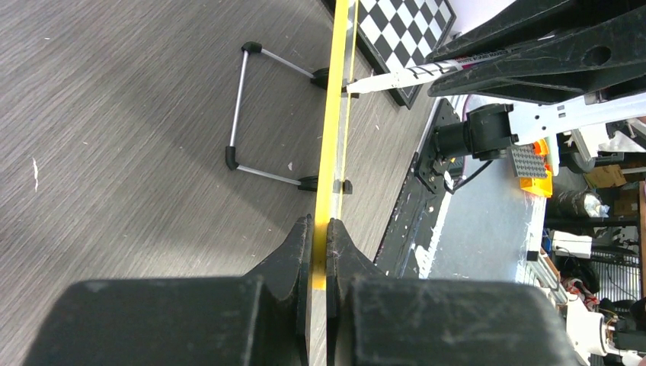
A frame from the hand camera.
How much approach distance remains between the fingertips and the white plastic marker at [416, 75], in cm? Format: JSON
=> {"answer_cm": 8.2}
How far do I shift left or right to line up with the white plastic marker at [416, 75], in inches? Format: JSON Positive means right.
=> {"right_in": 2.1}
